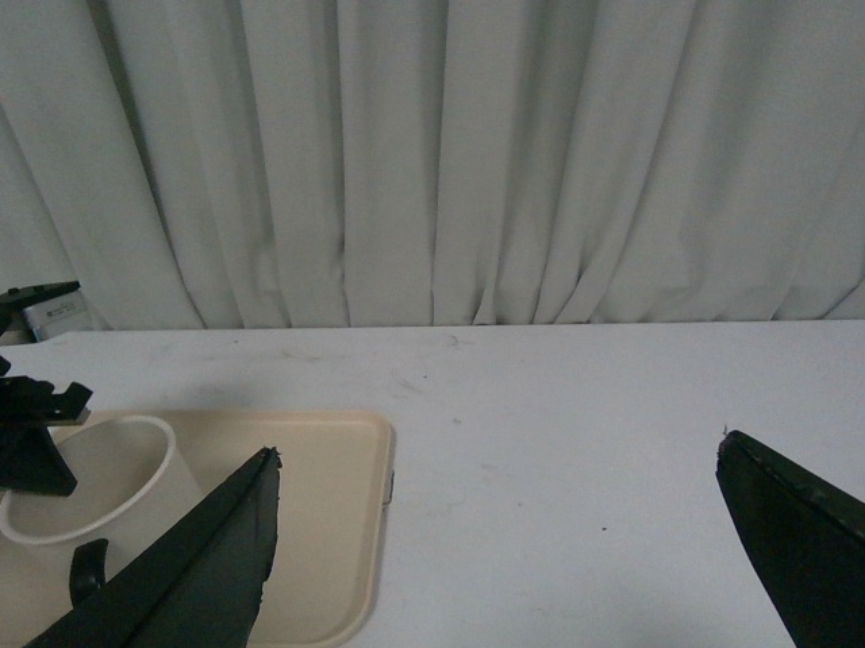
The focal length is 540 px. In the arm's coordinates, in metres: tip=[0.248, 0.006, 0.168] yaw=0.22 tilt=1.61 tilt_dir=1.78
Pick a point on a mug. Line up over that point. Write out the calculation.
Mug: pixel (129, 467)
Where the gripper would land: below the picture
Gap right in the picture ≈ -0.208 m
Gap up in the picture ≈ 0.187 m
Picture right, in the arm's axes = (cos(yaw), sin(yaw)) = (cos(0.22), sin(0.22)) = (0.976, 0.218)
Picture up, in the arm's axes = (-sin(yaw), cos(yaw)) = (-0.218, 0.976)
Move = gap right × picture right + gap up × picture up = -0.208 × (0.976, 0.218) + 0.187 × (-0.218, 0.976) = (-0.244, 0.137) m
New position = tip + move = (0.248, 0.006) + (-0.244, 0.137) = (0.004, 0.143) m
Distance to move = √((-0.244)² + 0.137²) = 0.280 m
Lined up before the move (within 0.02 m)? 0.280 ≥ 0.02, so no
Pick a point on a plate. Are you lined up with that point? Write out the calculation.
Plate: pixel (325, 521)
Where the gripper would land: below the picture
Gap right in the picture ≈ -0.093 m
Gap up in the picture ≈ 0.212 m
Picture right, in the arm's axes = (cos(yaw), sin(yaw)) = (cos(0.22), sin(0.22)) = (0.976, 0.218)
Picture up, in the arm's axes = (-sin(yaw), cos(yaw)) = (-0.218, 0.976)
Move = gap right × picture right + gap up × picture up = -0.093 × (0.976, 0.218) + 0.212 × (-0.218, 0.976) = (-0.137, 0.187) m
New position = tip + move = (0.248, 0.006) + (-0.137, 0.187) = (0.111, 0.193) m
Distance to move = √((-0.137)² + 0.187²) = 0.232 m
Lined up (within 0.02 m)? 0.232 ≥ 0.02, so no
